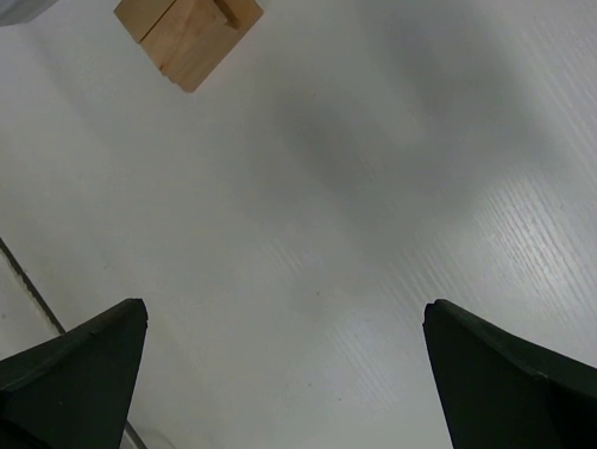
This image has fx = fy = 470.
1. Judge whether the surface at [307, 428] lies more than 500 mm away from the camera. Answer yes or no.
no
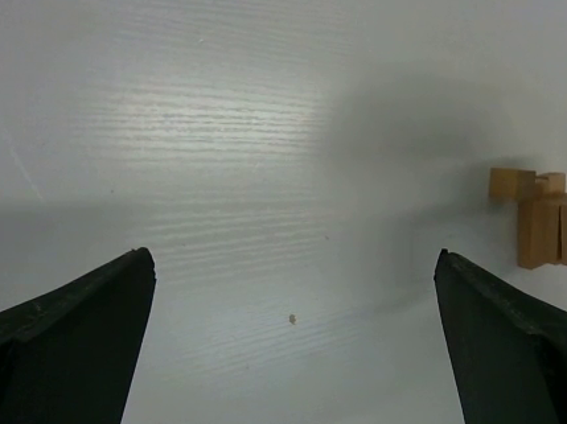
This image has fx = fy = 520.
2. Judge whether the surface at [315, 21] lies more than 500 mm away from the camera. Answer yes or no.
no
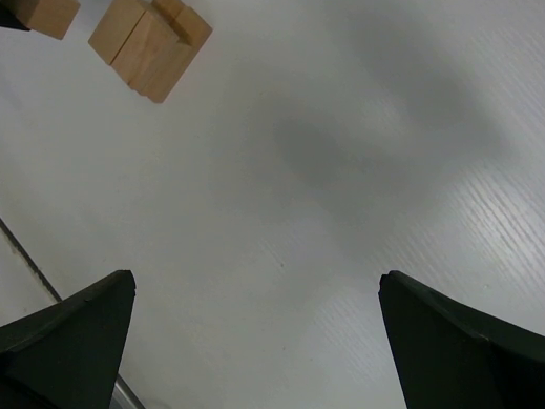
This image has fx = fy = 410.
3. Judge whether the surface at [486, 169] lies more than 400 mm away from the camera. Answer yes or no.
no
